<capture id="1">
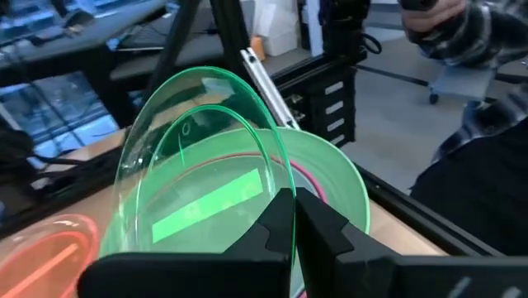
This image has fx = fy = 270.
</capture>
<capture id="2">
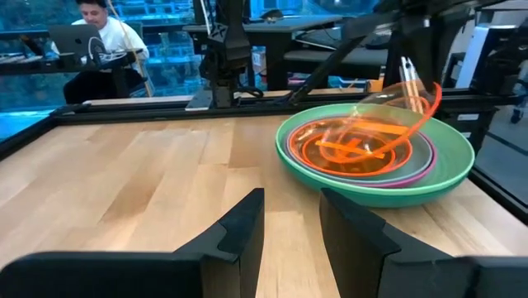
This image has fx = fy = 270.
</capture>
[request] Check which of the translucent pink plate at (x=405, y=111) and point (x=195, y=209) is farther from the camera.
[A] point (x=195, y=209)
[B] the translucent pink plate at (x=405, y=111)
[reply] B
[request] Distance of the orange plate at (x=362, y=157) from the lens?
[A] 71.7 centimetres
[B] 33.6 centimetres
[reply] B
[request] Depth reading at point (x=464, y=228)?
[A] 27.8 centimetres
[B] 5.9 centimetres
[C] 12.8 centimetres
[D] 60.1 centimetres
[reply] A
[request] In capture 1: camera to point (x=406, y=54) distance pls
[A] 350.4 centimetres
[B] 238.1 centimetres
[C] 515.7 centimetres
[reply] B
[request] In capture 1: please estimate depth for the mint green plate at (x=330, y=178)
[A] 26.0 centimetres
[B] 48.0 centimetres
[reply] A
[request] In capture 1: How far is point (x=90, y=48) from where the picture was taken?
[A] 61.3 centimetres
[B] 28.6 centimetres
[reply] A
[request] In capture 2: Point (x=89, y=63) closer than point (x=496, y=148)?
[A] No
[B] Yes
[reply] B
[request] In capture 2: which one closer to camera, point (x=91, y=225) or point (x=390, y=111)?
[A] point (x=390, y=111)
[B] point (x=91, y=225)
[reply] B
